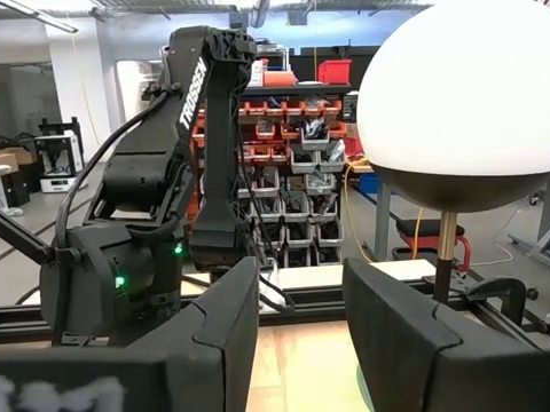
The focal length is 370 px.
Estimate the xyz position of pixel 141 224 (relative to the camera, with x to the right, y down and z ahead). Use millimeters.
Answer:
(-106, 15, 289)

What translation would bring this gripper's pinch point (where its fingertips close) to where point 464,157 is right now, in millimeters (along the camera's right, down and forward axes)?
(145, -58, 192)

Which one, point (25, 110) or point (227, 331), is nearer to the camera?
point (227, 331)

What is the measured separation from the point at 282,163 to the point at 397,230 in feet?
3.36

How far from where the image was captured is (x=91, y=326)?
24.6 centimetres

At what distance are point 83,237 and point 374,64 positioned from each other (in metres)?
0.30

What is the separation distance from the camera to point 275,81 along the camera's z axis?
78.36 inches

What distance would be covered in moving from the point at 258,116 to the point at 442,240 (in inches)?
69.03

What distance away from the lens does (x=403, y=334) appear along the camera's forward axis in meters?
0.07

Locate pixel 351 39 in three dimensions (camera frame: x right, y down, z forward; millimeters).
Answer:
(950, -2090, 4654)

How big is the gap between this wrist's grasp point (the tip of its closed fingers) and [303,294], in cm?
49.0

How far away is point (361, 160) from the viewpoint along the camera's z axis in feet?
7.33

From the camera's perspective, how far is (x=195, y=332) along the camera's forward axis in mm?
62

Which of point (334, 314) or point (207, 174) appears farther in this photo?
point (334, 314)

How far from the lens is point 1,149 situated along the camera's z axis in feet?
14.50

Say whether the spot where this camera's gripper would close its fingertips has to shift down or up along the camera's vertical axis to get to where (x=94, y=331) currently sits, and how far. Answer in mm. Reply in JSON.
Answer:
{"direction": "down", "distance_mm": 66}

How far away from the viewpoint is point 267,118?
6.791 feet

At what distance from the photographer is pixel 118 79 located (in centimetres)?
520.8

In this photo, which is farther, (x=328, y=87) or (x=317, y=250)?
(x=317, y=250)

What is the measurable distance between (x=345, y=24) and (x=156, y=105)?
4.91 meters

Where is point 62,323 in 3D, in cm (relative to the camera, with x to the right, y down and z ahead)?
(-14.9, 8.2, 25.1)

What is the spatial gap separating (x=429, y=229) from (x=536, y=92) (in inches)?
83.27

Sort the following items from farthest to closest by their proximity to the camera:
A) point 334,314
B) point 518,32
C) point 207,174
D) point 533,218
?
1. point 533,218
2. point 334,314
3. point 207,174
4. point 518,32

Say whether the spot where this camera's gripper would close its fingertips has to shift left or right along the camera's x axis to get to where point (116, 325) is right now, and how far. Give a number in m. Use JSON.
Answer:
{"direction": "left", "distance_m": 0.124}

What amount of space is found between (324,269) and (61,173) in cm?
503.1

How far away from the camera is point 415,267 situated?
2.282 feet

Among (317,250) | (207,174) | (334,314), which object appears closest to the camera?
(207,174)
